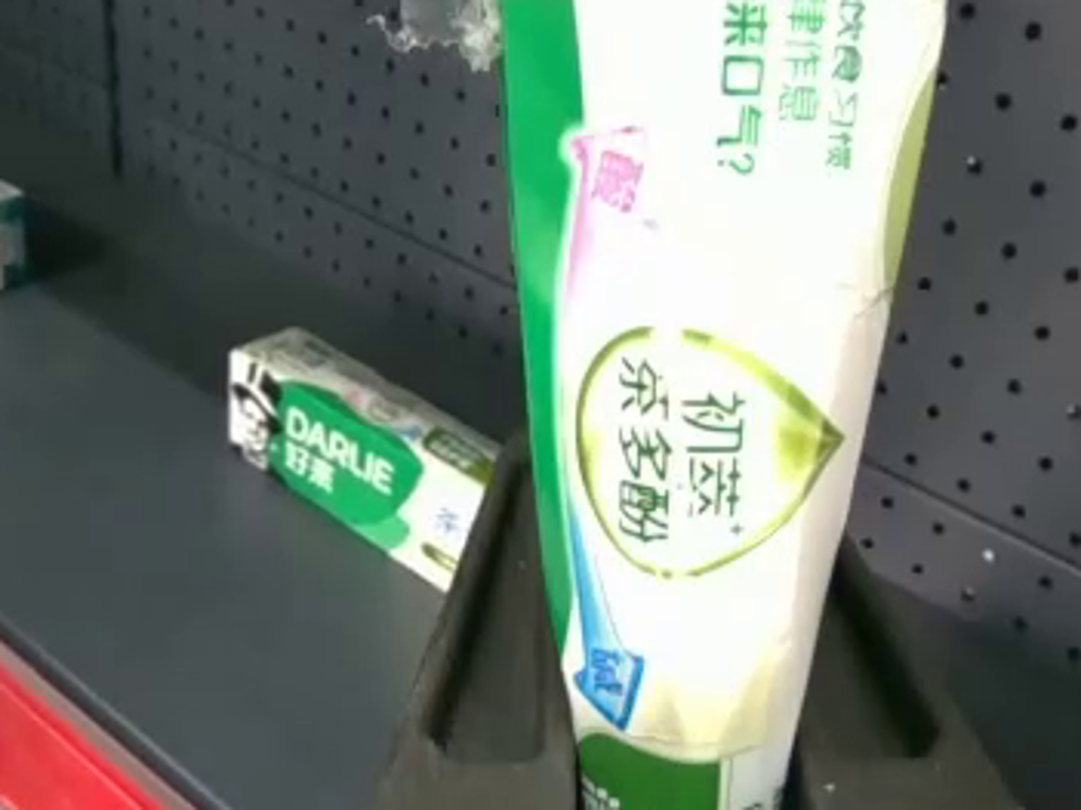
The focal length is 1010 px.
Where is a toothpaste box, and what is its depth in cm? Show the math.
Position in the image: (331, 429)
Endpoints: (320, 503), (393, 385)
Size in the image = √((393 - 320)² + (503 - 385)²) = 139 px
Real size ≈ 6.2 cm
Distance = focal length · real size / size in the image = 1010 · 6.2 / 139 = 45.1 cm
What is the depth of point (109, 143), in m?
0.66
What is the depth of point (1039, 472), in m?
0.41
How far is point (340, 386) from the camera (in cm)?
42.6
